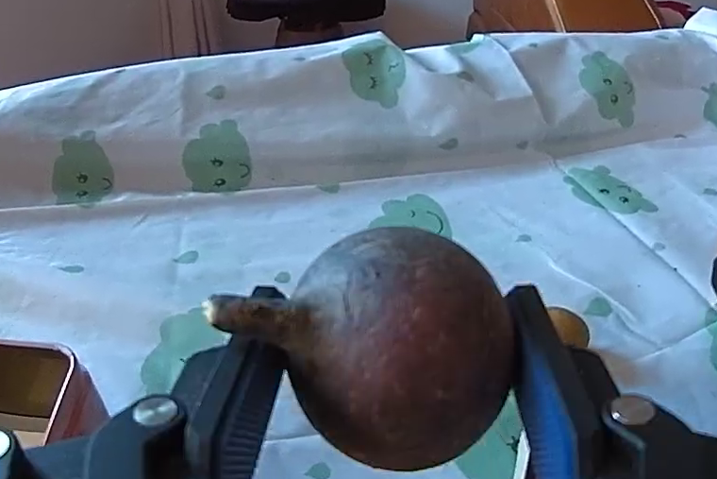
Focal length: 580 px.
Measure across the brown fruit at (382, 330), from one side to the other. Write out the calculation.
Real size ≈ 4.2 cm
Opposite edges: (303, 409), (464, 250)
Size in pixels = √((464 - 303)² + (409 - 250)²) = 226 px
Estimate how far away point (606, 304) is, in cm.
24.6
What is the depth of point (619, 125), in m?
0.40
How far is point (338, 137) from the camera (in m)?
0.36
